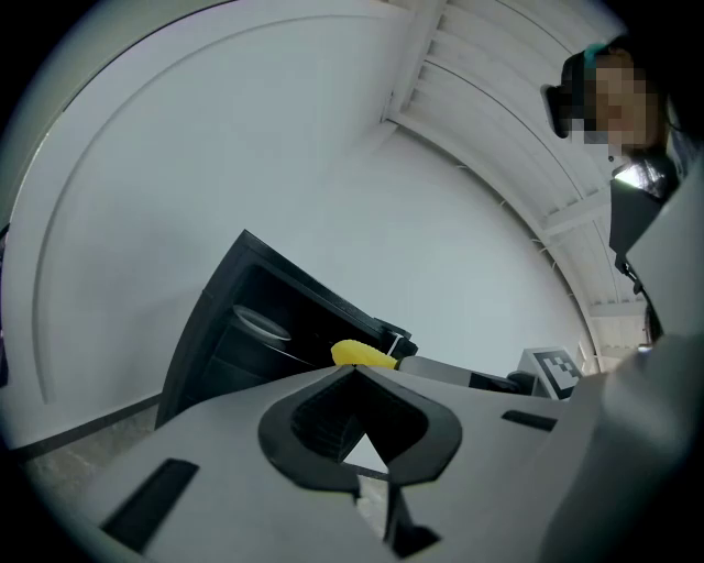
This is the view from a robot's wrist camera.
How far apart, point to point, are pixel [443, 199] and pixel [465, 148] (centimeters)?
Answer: 70.5 centimeters
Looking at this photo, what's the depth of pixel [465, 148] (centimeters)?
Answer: 117.7 centimeters
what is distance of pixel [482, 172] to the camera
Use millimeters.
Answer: 1205 millimeters
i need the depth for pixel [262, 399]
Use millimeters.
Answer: 60 millimeters
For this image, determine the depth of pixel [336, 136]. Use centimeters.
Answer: 87.3 centimeters
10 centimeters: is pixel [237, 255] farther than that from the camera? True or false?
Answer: true
